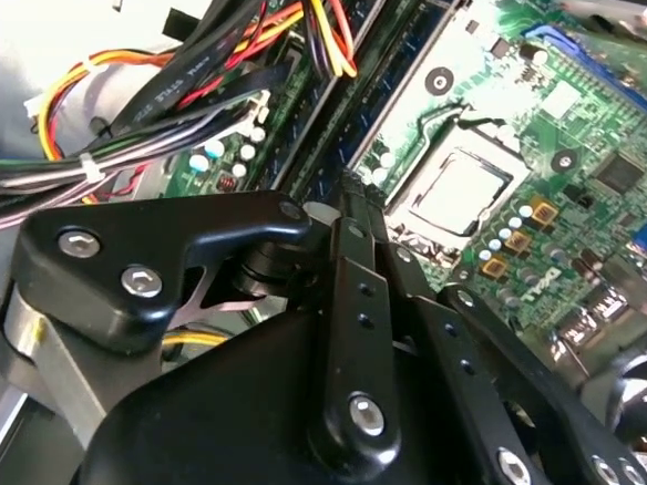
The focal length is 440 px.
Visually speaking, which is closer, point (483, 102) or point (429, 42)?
point (429, 42)

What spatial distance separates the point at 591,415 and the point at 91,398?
0.312ft

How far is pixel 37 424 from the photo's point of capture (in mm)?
215

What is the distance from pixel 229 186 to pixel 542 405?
14.0cm

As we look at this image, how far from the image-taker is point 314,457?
0.201ft

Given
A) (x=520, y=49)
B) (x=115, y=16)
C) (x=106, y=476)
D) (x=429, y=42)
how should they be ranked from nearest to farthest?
(x=106, y=476) < (x=115, y=16) < (x=429, y=42) < (x=520, y=49)

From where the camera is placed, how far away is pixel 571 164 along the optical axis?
0.203 meters

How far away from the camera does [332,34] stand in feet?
0.344

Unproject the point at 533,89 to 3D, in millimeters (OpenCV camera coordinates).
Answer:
(87, -64, 181)

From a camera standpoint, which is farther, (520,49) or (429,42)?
(520,49)

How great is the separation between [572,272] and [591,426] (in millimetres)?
175

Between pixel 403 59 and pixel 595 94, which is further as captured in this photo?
pixel 595 94

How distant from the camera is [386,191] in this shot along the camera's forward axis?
202 millimetres

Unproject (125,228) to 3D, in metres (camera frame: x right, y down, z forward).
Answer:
(-0.036, -0.003, 0.080)

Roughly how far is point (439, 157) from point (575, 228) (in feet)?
0.299

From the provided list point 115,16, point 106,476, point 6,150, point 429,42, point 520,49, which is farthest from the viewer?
point 6,150

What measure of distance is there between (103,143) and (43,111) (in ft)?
0.221

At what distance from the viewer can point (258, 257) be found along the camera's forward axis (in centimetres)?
10.8

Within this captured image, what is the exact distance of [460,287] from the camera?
0.124 metres

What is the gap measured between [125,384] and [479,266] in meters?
0.199

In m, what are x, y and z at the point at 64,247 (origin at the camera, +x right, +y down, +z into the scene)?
(-0.041, 0.001, 0.069)

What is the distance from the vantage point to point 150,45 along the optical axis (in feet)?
0.577

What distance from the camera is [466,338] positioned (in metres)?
0.092
